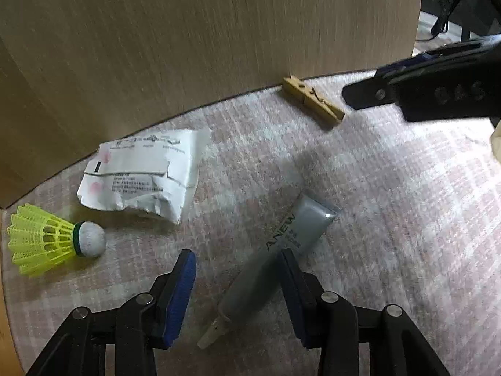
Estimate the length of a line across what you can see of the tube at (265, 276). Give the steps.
True span: about 2.2 cm
Endpoints: (247, 261), (277, 286)
Span in pixels = sqrt((277 - 247)^2 + (286 - 261)^2) = 39 px
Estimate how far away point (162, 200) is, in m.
0.13
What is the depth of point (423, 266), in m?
0.11
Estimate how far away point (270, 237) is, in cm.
12.5
